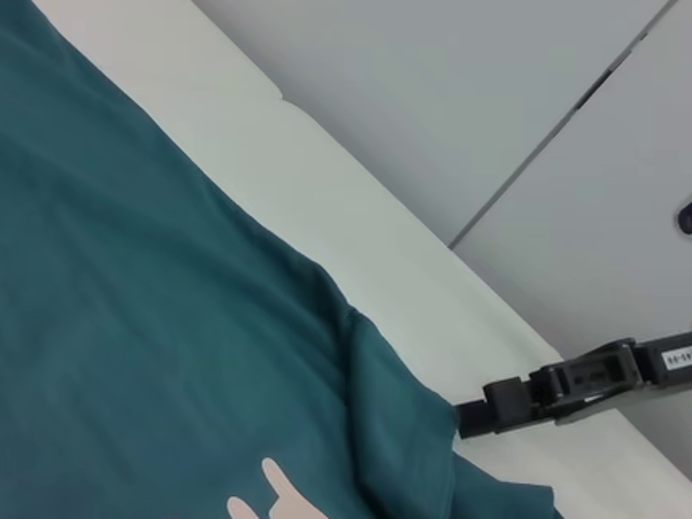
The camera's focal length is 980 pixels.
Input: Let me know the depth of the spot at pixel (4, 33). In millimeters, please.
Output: 548
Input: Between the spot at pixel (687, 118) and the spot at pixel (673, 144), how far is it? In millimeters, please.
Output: 24
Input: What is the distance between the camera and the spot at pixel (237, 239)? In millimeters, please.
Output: 544
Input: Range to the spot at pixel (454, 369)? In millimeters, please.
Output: 641
